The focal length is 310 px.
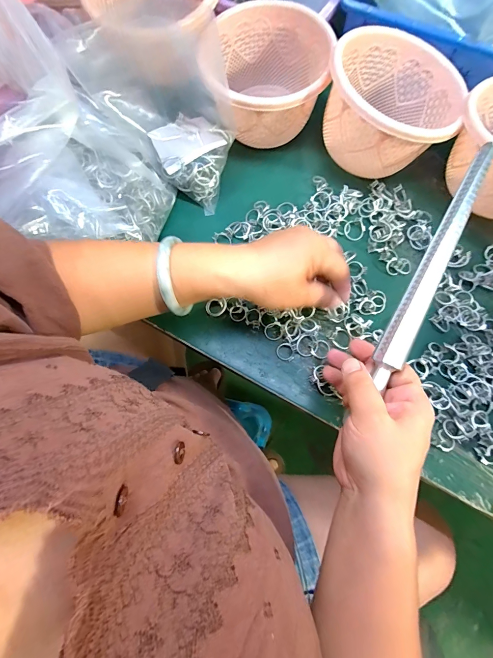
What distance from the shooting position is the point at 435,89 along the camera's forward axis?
355 mm

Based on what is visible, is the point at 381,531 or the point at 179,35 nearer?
the point at 381,531

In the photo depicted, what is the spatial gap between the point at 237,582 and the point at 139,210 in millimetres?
332

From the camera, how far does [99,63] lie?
0.317 metres

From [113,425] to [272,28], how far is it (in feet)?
1.548

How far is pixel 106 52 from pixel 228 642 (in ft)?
1.512

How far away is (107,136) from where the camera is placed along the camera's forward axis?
337 millimetres

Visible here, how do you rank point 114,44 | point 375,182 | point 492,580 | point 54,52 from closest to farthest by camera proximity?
1. point 54,52
2. point 114,44
3. point 375,182
4. point 492,580

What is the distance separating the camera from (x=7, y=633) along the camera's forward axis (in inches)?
4.27

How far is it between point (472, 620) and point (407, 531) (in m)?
1.086

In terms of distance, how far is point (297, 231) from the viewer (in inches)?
10.41

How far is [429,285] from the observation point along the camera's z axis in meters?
0.239

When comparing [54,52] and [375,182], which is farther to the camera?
[375,182]

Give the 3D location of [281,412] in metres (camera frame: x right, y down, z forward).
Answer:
(0.113, 0.272, 1.020)

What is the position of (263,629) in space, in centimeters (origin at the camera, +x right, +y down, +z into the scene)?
(0.8, 14.4, 15.0)

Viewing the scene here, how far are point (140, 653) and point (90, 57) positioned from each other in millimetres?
444

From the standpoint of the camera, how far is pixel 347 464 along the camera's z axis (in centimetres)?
22.3

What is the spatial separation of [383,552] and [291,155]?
42.1cm

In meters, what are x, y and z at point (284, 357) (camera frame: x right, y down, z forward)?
(0.039, 0.030, 0.322)

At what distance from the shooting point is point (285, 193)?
391 millimetres

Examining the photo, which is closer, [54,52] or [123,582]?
[123,582]

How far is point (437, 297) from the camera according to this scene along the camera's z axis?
1.118 ft

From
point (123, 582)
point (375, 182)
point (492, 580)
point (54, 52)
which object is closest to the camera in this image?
point (123, 582)
